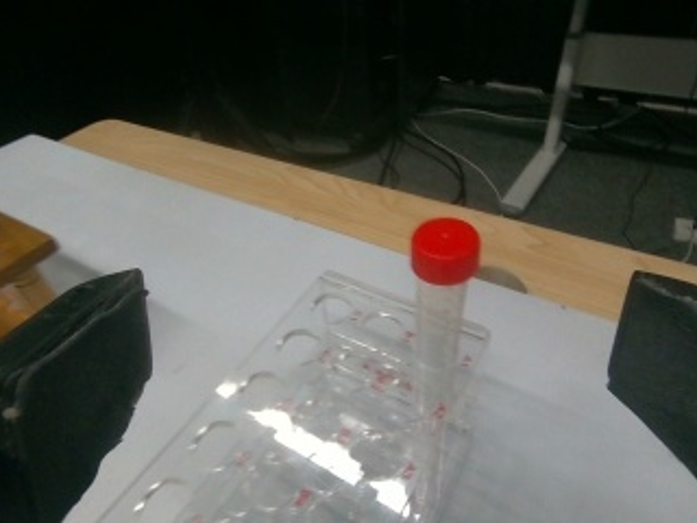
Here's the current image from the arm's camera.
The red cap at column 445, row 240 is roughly 19 millimetres across.
